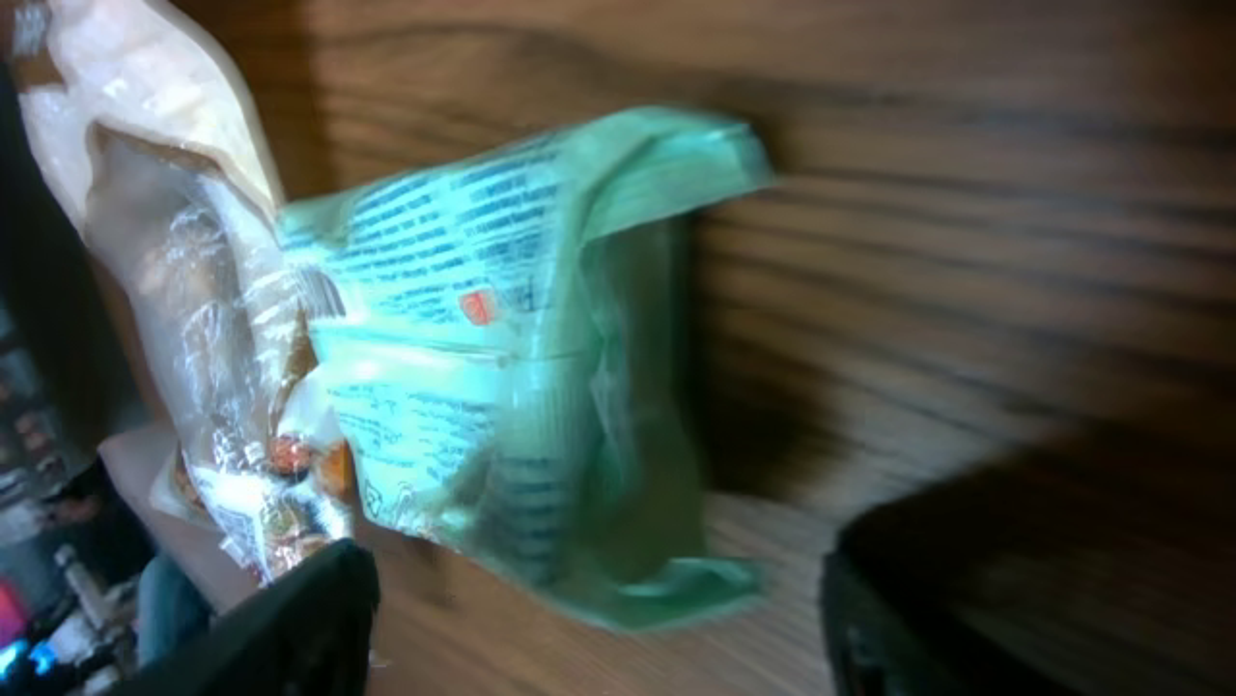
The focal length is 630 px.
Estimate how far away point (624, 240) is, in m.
0.074
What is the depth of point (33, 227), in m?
0.340
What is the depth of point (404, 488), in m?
0.129
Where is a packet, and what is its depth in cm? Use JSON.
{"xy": [547, 416], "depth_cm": 7.3}
